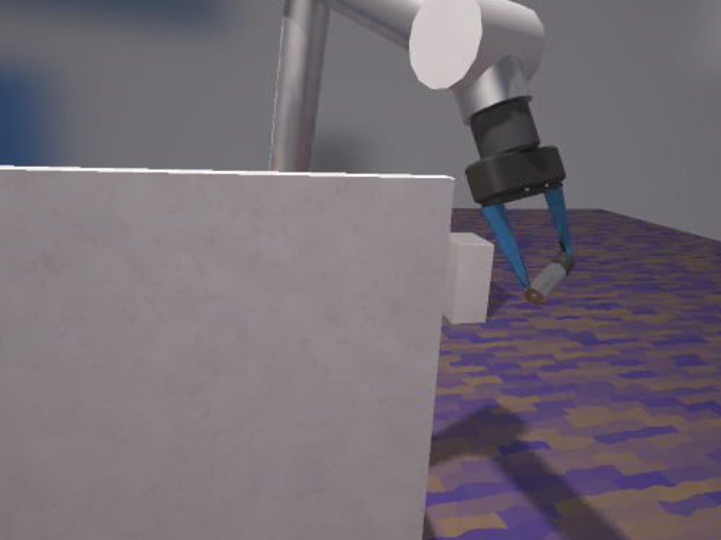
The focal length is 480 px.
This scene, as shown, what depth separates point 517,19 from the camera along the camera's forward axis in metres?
0.435

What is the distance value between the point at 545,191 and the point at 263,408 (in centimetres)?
34.0

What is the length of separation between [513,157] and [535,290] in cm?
12.6

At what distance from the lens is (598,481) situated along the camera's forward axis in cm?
141.5

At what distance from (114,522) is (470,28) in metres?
0.519

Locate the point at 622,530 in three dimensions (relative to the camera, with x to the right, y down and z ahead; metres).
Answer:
(0.673, 0.668, 1.250)

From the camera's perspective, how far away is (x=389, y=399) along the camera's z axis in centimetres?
43.1

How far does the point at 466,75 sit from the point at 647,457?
1.565 metres

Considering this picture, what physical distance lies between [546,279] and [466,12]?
256 millimetres

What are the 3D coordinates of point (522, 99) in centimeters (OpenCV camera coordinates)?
(15.6, -16.4, 45.1)

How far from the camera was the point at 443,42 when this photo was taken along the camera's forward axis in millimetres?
440

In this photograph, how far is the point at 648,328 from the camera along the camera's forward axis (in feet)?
8.226

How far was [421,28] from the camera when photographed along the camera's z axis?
45.7 cm

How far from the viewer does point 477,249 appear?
235.4cm

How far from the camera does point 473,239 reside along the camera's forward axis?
2.456m

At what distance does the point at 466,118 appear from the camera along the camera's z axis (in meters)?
0.463

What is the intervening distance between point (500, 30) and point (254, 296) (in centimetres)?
31.9

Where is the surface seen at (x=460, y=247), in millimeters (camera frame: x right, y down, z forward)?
(488, -112, 2332)
